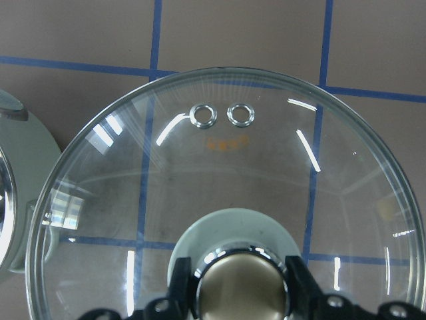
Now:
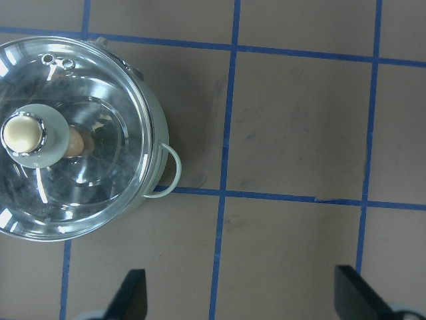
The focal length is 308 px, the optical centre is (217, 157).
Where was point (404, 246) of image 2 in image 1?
hidden
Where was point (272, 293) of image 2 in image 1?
out of view
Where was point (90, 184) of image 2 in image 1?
out of view
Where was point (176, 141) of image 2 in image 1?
hidden
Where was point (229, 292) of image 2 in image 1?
out of view
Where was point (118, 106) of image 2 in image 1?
out of view
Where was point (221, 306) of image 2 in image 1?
out of view
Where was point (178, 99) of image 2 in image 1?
hidden
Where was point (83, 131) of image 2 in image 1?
out of view
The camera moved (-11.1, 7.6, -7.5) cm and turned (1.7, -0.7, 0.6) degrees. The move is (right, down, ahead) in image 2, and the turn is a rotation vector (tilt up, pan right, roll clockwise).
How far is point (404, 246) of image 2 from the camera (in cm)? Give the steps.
Same point in image 1: hidden, so can't triangulate
Estimated depth ~ 51.5 cm
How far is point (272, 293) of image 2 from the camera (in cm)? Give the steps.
Same point in image 1: out of view, so can't triangulate
Estimated depth ~ 51.0 cm
